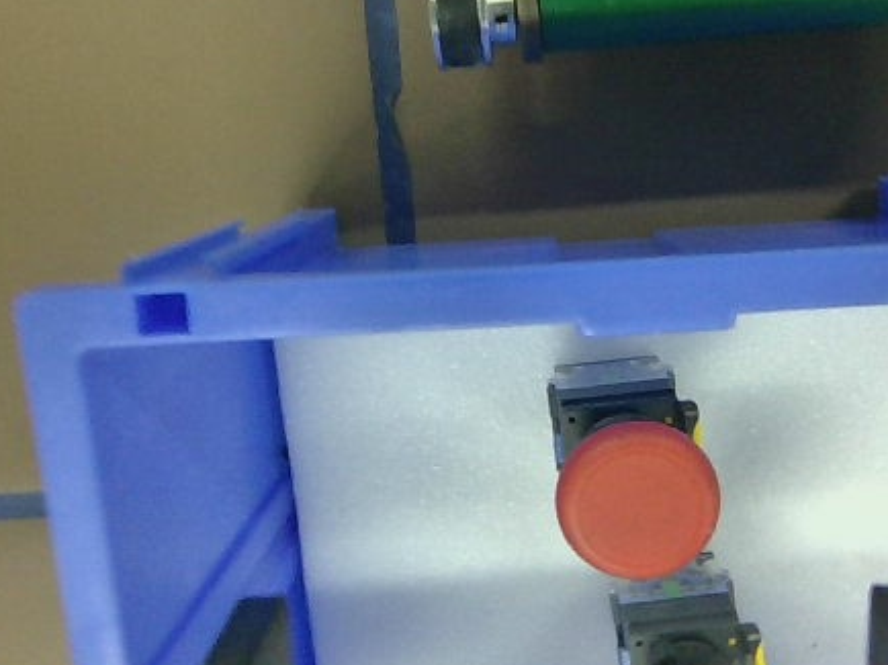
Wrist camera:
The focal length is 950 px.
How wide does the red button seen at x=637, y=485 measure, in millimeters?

roughly 39 millimeters

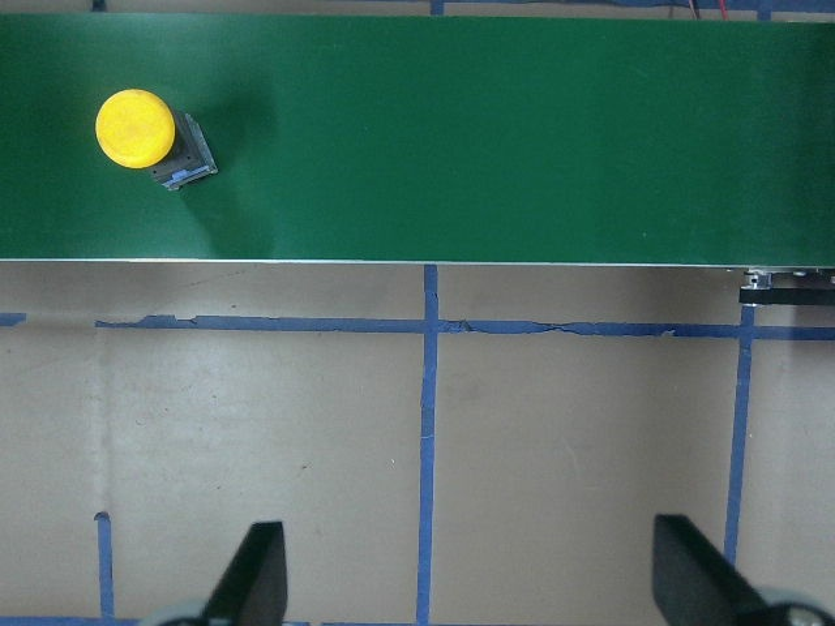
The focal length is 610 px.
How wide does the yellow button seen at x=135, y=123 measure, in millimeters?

roughly 39 millimeters

